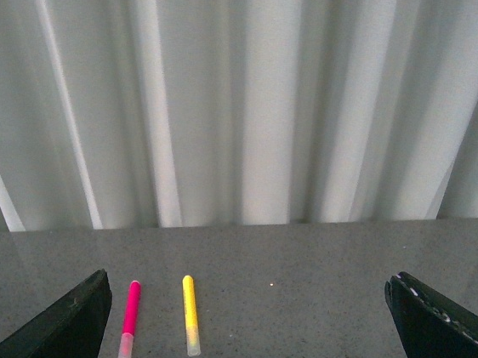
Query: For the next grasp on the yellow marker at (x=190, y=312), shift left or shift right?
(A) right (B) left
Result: (B) left
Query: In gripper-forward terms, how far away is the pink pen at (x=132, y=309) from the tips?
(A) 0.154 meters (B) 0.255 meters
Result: (B) 0.255 meters
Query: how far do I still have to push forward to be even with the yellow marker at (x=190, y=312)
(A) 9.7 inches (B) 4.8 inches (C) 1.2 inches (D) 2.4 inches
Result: (A) 9.7 inches
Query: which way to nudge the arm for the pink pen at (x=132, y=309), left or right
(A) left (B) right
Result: (A) left
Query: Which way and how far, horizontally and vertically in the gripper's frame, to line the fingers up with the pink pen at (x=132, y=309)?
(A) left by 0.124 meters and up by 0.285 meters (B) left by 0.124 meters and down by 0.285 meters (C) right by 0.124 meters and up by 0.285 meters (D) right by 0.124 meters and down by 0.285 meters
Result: (B) left by 0.124 meters and down by 0.285 meters
